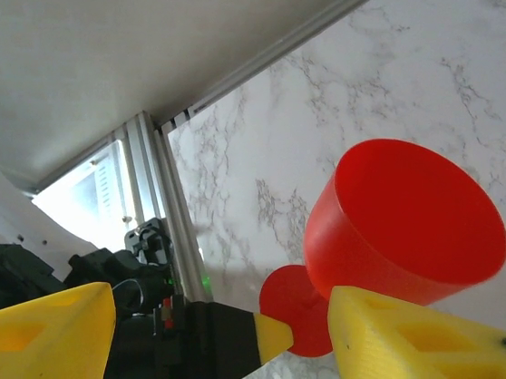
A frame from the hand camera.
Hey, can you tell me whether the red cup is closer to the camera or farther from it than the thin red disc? closer
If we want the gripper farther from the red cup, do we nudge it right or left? left
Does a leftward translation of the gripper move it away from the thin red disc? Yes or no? yes
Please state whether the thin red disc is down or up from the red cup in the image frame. down
